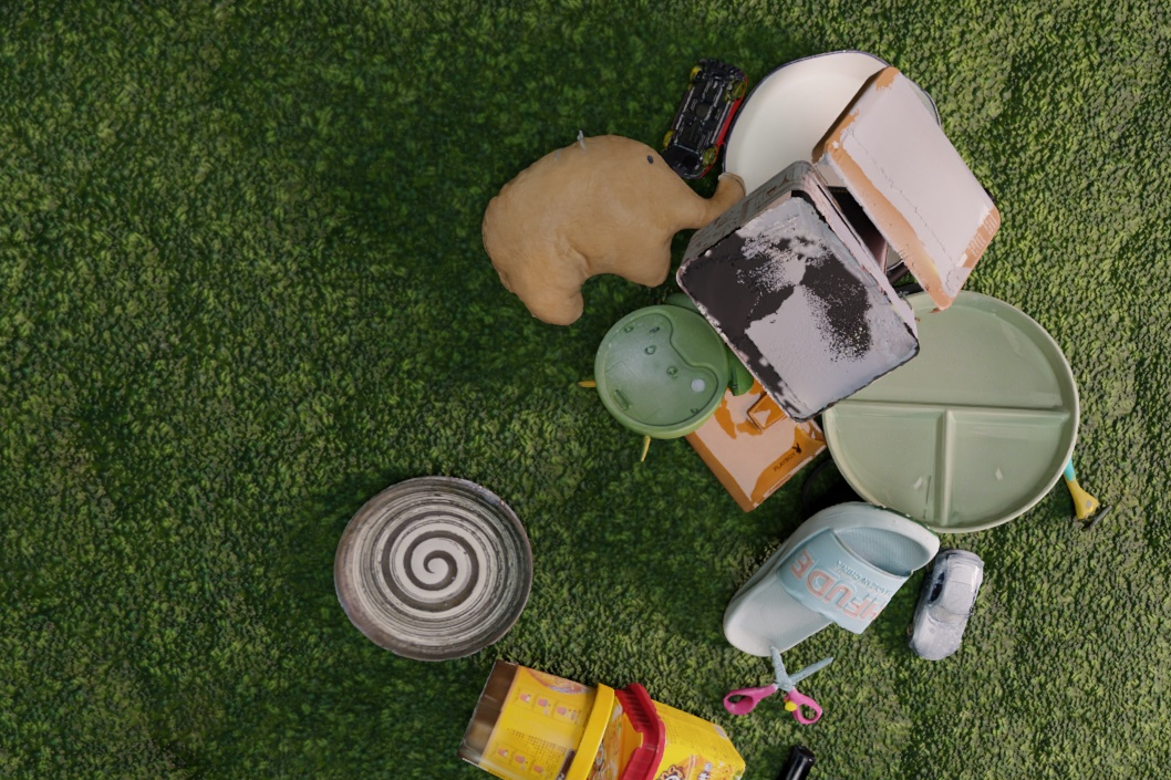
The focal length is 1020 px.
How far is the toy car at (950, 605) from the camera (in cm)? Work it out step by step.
Edges: (964, 549), (926, 659)
Real size across the view ≈ 11.8 cm
Size in the image = sqrt((964 - 926)^2 + (659 - 549)^2) = 116 px
Depth = focal length * real size / size in the image = 1020 * 11.8 / 116 = 103.8 cm
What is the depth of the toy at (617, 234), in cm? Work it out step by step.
Edges: (525, 307), (738, 177)
Real size across the view ≈ 21.2 cm
Size in the image = sqrt((738 - 525)^2 + (307 - 177)^2) = 250 px
Depth = focal length * real size / size in the image = 1020 * 21.2 / 250 = 86.5 cm
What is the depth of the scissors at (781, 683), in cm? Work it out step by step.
Edges: (725, 695), (822, 713)
Real size across the view ≈ 9.7 cm
Size in the image = sqrt((822 - 725)^2 + (713 - 695)^2) = 99 px
Depth = focal length * real size / size in the image = 1020 * 9.7 / 99 = 99.9 cm
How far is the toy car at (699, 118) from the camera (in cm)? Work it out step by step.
Edges: (727, 63), (681, 177)
Real size across the view ≈ 10.9 cm
Size in the image = sqrt((727 - 681)^2 + (177 - 63)^2) = 123 px
Depth = focal length * real size / size in the image = 1020 * 10.9 / 123 = 90.4 cm
